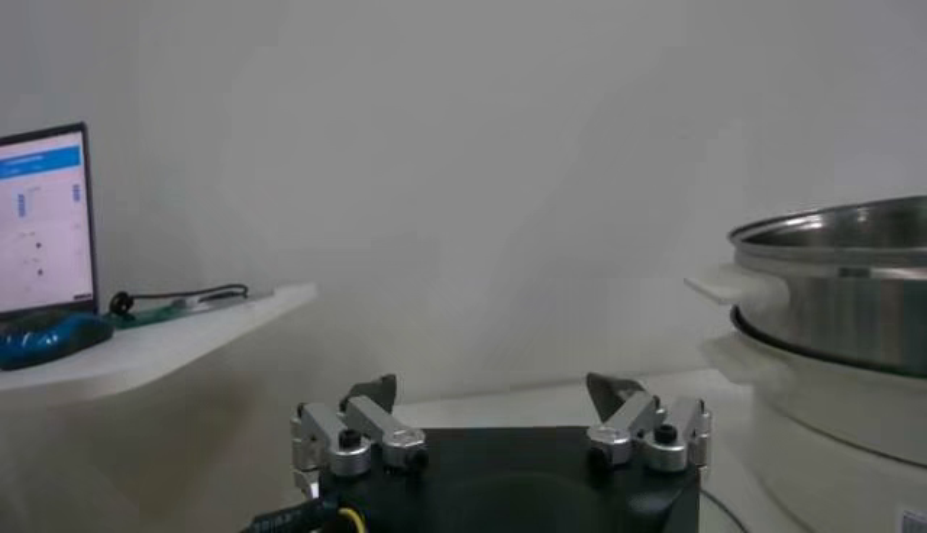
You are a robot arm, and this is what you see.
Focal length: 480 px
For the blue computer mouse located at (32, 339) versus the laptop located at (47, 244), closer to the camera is the blue computer mouse.
